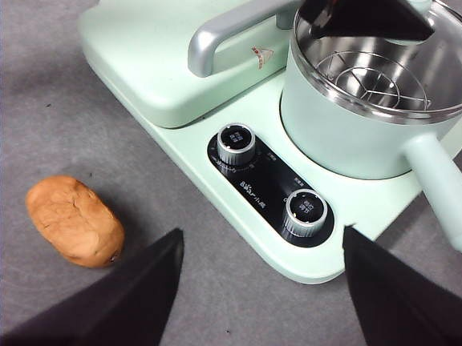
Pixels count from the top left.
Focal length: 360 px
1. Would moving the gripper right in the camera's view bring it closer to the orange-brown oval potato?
no
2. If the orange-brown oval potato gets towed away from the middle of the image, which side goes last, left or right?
right
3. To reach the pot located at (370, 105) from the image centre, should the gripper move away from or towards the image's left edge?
away from
